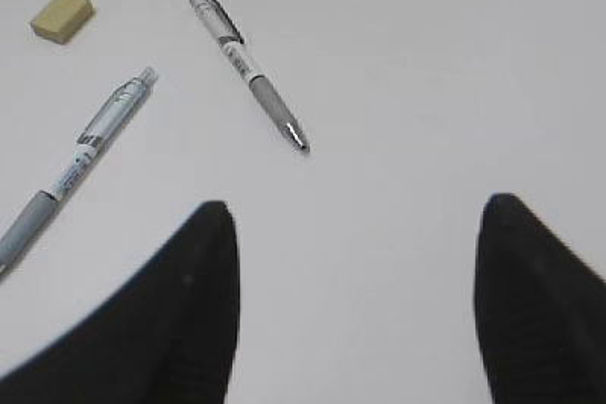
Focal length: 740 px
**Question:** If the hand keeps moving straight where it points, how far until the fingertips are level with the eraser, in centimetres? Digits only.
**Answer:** 34.1

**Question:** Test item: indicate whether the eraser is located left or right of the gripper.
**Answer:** left

